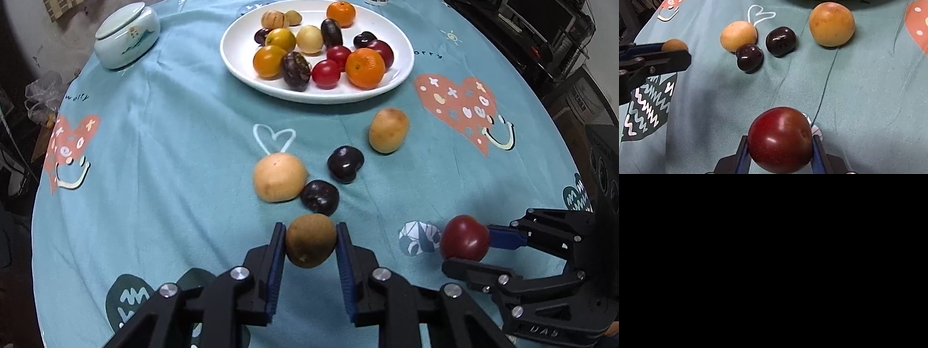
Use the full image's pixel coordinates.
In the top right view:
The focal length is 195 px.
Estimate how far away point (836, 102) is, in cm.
16.4
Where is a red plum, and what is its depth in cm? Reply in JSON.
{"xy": [780, 138], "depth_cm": 9.8}
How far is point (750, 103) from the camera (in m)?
0.19
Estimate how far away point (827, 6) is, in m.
0.16
